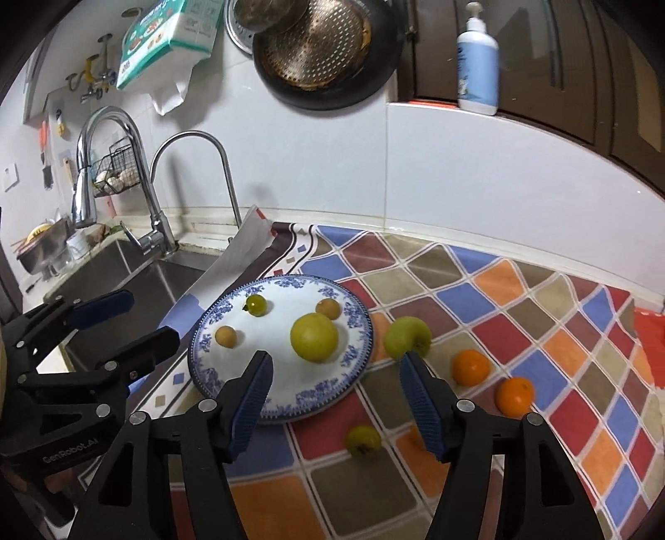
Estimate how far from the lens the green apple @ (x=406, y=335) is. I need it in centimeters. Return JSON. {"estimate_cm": 23.7}
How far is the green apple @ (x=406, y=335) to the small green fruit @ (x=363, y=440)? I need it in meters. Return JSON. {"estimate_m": 0.107}
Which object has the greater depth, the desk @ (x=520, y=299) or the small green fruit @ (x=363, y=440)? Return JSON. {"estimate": "desk"}
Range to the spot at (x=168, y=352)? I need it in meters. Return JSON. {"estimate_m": 0.115}
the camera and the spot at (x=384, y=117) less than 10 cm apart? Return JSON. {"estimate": false}
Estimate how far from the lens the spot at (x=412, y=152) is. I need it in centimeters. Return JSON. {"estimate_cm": 32.1}
